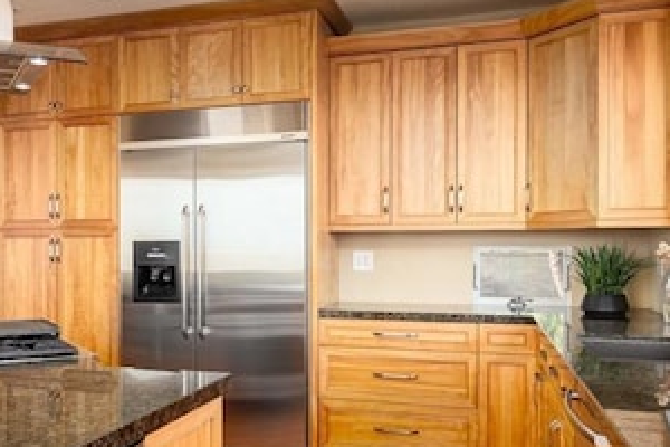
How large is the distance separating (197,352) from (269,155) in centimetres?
116

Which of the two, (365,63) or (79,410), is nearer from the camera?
(79,410)

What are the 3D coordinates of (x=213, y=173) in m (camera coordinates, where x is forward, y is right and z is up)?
(3.96, -0.68, 0.27)

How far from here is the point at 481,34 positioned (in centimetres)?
400

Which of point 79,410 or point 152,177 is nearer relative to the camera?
point 79,410

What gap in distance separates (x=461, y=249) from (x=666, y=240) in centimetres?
106

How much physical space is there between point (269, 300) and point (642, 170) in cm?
190

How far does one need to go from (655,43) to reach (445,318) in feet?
5.15

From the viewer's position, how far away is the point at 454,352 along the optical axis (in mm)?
3656

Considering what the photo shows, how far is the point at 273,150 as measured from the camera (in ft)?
12.8

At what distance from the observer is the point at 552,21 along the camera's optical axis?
3.82 metres

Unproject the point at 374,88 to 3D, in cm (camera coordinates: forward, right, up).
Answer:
(410, 20, 74)

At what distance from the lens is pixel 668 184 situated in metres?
3.51

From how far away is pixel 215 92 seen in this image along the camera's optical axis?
4006 millimetres

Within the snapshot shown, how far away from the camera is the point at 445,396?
3653mm

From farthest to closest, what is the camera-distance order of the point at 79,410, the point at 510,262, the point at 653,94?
1. the point at 510,262
2. the point at 653,94
3. the point at 79,410

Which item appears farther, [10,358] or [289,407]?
[289,407]

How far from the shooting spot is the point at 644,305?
3.99 m

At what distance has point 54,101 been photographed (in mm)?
4221

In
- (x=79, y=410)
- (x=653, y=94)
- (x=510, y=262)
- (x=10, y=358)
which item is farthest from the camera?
(x=510, y=262)

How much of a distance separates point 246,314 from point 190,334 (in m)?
0.35

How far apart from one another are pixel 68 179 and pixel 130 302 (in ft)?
2.79

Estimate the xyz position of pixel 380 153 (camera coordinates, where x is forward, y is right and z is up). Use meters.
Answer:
(4.08, 0.23, 0.38)
